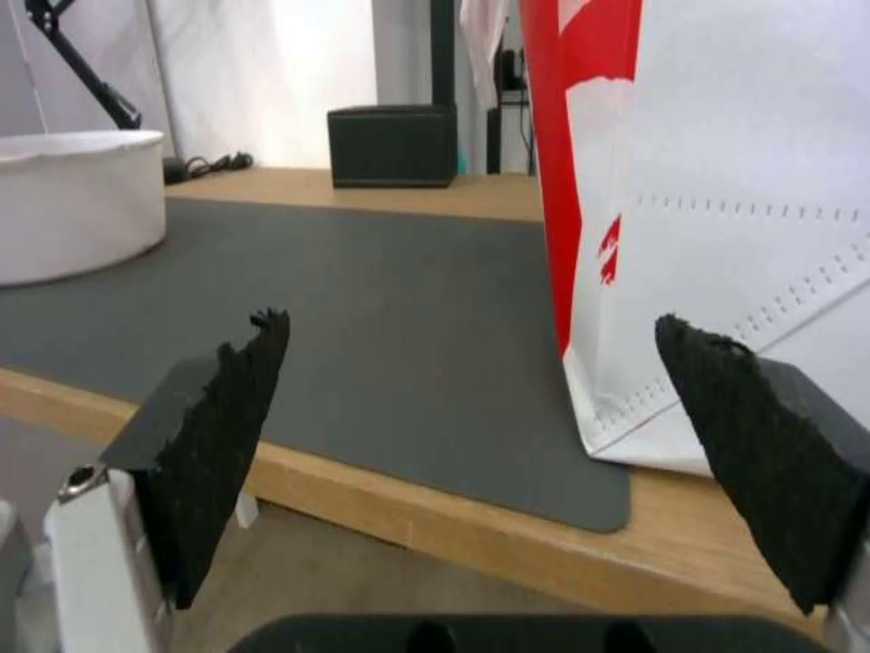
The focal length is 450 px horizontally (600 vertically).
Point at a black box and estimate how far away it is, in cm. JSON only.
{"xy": [381, 146], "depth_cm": 73.7}
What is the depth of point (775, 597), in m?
0.193
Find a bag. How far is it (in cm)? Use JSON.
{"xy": [702, 125], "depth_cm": 17.8}
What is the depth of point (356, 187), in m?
0.771
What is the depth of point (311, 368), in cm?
34.1
